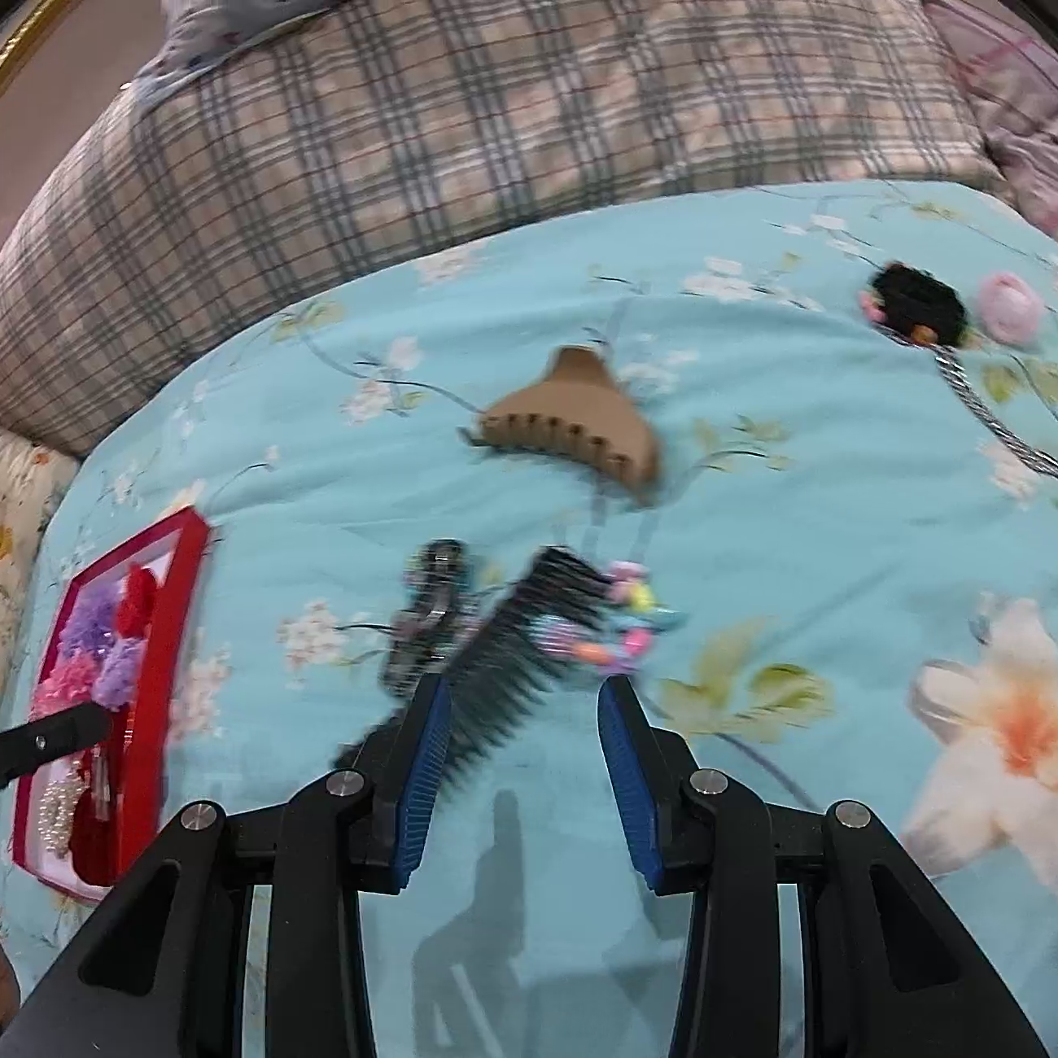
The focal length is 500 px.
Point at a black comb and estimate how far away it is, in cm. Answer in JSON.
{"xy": [500, 674], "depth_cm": 18.9}
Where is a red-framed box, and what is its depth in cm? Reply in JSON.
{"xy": [174, 553], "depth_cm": 29.0}
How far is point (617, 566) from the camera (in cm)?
18.8
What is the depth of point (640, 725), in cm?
9.7
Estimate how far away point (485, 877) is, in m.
0.144
